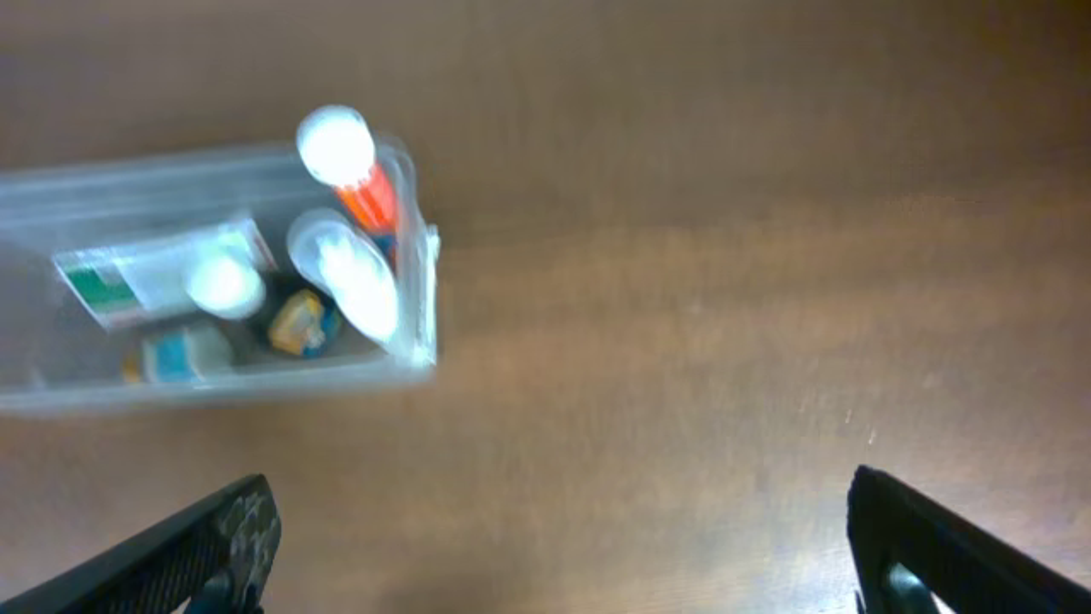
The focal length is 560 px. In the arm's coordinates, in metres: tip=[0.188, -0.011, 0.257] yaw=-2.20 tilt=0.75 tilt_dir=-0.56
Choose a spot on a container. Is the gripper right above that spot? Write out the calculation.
Container: pixel (77, 207)
Where the gripper would land: (565, 492)
Gap right in the picture ≈ -0.320 m
Gap up in the picture ≈ 0.175 m
Picture right, in the arm's axes = (cos(yaw), sin(yaw)) = (cos(-2.20), sin(-2.20)) = (-0.589, -0.808)
Picture up, in the arm's axes = (-sin(yaw), cos(yaw)) = (0.808, -0.589)
Move = gap right × picture right + gap up × picture up = -0.320 × (-0.589, -0.808) + 0.175 × (0.808, -0.589) = (0.330, 0.155) m
New position = tip + move = (0.188, -0.011) + (0.330, 0.155) = (0.518, 0.144) m
Distance to move = √(0.330² + 0.155²) = 0.365 m
Lined up (within 0.02 m)? 0.365 ≥ 0.02, so no
